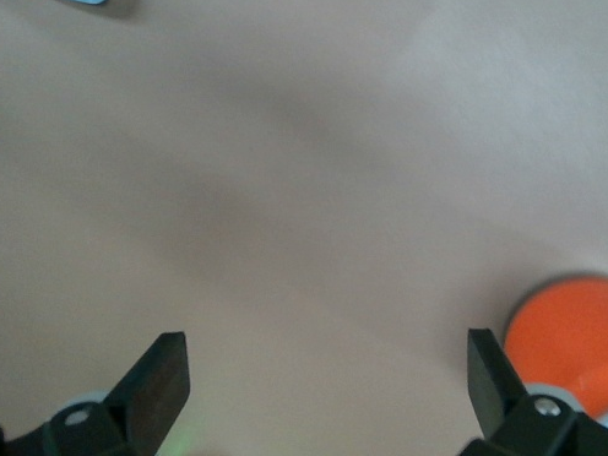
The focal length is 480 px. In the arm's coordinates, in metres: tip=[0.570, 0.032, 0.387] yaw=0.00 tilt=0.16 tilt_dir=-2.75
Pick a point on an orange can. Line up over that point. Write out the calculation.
Orange can: at (586, 336)
Where the gripper would land: (398, 156)
Offset right in the picture: about 0.181 m
Offset up in the picture: about -0.147 m
Picture right, in the arm's axes = (cos(yaw), sin(yaw)) = (cos(0.00), sin(0.00)) = (1.000, 0.000)
Picture up, in the arm's axes = (-sin(yaw), cos(yaw)) = (0.000, 1.000)
Move = offset right * picture right + offset up * picture up = 0.181 * (1.000, 0.000) + (-0.147) * (0.000, 1.000) = (0.181, -0.147) m
Goal = tip + move = (0.570, 0.032) + (0.181, -0.147) = (0.751, -0.115) m
Length of the move = sqrt(0.181^2 + (-0.147)^2) = 0.233 m
Lined up to begin with (within 0.02 m)? 0.233 >= 0.02, so no
